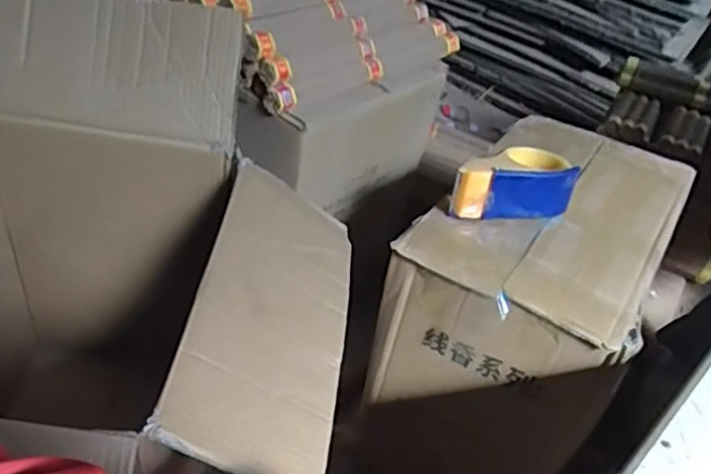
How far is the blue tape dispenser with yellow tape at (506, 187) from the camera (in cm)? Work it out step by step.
Edge pixels: (454, 183), (576, 183)
Actual span ≈ 14.6 cm
Span in the image = 576 - 454 = 122 px
Focal length ≈ 660 px
Depth = focal length × actual span / span in the image = 660 × 14.6 / 122 = 79.0 cm
